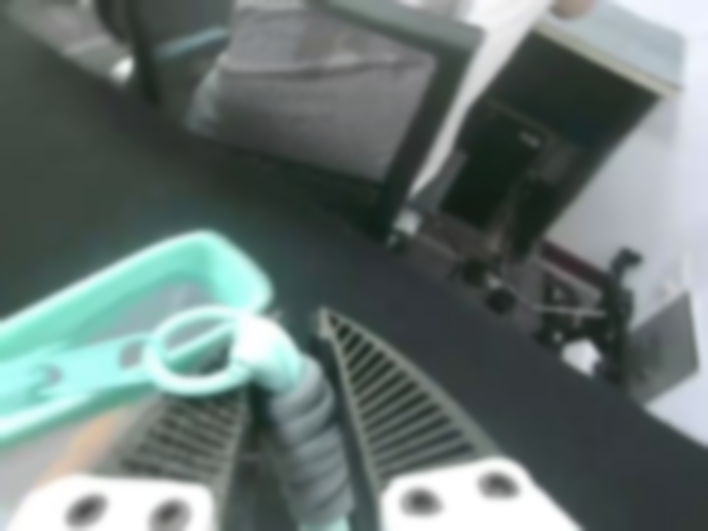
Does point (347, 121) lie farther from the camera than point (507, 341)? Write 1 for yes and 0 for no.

1

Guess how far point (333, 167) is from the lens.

approximately 55 cm

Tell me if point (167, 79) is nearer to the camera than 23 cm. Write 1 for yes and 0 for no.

0

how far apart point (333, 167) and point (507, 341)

approximately 26 cm

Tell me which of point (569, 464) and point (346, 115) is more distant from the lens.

point (346, 115)

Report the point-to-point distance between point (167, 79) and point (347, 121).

approximately 20 cm

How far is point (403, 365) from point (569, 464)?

approximately 31 cm

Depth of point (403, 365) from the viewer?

approximately 10 cm

